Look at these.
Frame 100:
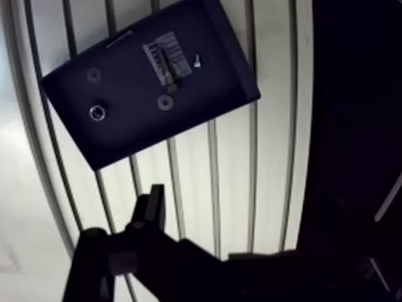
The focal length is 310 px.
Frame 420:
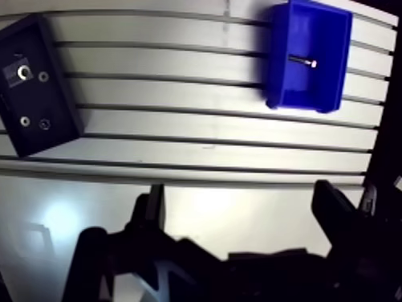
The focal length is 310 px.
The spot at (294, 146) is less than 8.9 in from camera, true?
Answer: No
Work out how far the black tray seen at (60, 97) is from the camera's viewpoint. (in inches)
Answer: 18 in
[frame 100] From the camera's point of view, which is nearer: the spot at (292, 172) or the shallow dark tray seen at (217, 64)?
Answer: The shallow dark tray seen at (217, 64)
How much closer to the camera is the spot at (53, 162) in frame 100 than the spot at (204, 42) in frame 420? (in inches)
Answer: 3 in
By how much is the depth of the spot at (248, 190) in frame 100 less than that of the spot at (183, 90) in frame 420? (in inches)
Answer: 3 in
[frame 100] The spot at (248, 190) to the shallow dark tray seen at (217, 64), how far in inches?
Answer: 7 in
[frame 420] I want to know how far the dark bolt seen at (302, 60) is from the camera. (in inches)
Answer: 18 in
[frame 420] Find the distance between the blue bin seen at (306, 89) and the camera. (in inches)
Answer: 19 in
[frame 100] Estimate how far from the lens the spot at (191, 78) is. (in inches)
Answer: 13 in
